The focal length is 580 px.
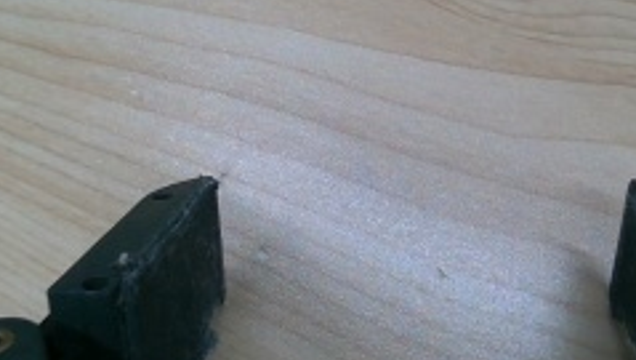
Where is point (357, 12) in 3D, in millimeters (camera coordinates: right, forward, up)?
(10, 137, 39)

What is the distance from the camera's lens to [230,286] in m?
0.10

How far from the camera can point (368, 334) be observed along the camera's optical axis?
0.10 meters

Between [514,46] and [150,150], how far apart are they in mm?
82

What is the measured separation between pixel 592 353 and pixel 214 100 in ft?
0.29

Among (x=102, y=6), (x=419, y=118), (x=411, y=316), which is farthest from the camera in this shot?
(x=102, y=6)

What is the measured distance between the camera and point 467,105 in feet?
0.40

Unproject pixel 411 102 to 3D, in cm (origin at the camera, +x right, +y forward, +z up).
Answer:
(2.0, 12.3, 1.6)

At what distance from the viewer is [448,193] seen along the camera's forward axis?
0.364ft

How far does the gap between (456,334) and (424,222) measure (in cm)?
2.2

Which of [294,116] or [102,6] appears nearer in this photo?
[294,116]

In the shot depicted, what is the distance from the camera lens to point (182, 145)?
4.79 inches

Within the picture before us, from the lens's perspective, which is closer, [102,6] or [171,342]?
[171,342]

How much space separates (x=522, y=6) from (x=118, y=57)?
9.4 centimetres

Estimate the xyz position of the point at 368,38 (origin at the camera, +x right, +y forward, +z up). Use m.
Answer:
(0.012, 0.132, 0.032)

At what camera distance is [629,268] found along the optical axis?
0.08m

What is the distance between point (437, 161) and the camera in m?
0.12

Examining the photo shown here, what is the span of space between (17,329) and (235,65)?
80 mm

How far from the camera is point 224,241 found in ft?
0.37

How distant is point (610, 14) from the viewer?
5.17 inches

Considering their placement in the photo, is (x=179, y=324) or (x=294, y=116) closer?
(x=179, y=324)

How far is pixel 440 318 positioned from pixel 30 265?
0.247 feet

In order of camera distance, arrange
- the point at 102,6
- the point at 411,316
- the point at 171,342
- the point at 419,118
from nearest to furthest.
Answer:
the point at 171,342
the point at 411,316
the point at 419,118
the point at 102,6
